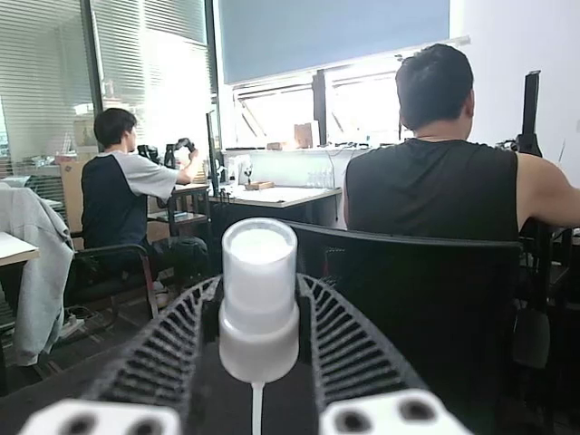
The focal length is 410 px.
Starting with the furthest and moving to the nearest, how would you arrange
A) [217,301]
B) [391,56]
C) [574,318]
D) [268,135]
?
[268,135] > [391,56] > [574,318] > [217,301]

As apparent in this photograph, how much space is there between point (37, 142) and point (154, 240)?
1100 mm

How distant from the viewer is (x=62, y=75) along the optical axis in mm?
2550

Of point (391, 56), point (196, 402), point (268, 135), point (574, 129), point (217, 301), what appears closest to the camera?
point (196, 402)

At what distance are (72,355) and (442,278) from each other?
1.741 metres

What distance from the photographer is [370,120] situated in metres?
2.371

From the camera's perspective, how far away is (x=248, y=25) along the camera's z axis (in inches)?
111.49

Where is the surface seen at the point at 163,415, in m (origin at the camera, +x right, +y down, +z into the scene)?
(-0.023, 0.038, 0.078)

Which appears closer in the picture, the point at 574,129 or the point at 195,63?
the point at 574,129

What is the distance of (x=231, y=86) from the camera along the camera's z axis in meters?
3.033

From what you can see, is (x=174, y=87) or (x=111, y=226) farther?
(x=174, y=87)

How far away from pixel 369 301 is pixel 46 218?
3.708 feet

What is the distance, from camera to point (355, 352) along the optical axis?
96mm

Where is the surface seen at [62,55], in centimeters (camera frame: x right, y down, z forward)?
(-136.6, -96.8, 253.0)

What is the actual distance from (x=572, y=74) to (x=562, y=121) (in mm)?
188

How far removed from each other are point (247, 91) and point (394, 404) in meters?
3.031

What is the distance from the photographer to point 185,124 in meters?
3.102

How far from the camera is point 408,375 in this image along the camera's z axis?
0.292 ft

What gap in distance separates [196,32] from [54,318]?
235.5 centimetres

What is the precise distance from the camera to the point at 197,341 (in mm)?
100

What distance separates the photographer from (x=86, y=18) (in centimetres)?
257.5

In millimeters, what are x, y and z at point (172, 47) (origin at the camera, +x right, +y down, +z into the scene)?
(-807, -1194, 2970)
